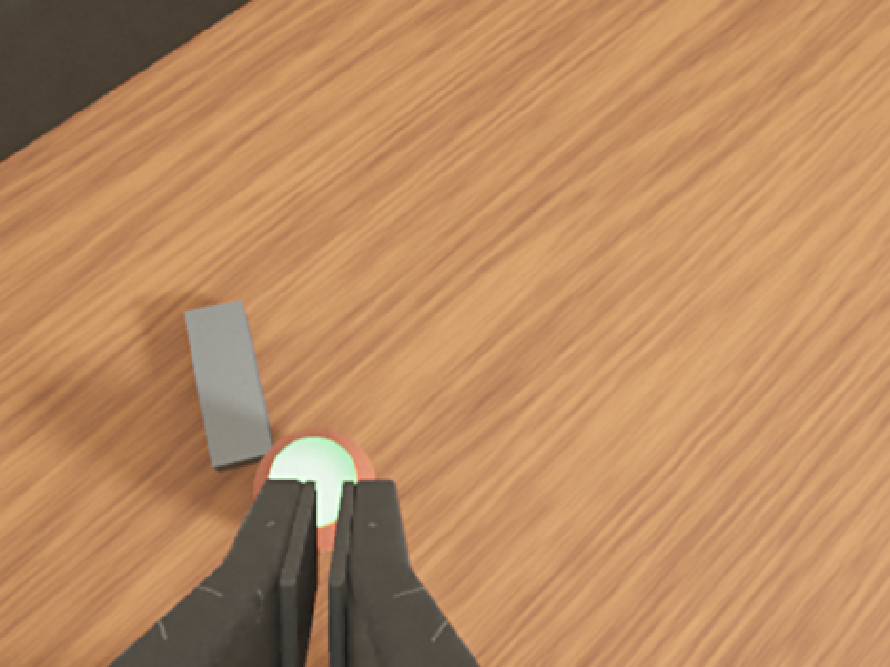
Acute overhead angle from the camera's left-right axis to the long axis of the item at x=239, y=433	75 deg
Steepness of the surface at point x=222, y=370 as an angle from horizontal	0 deg
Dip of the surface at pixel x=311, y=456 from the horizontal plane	0 deg
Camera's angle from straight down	19 deg
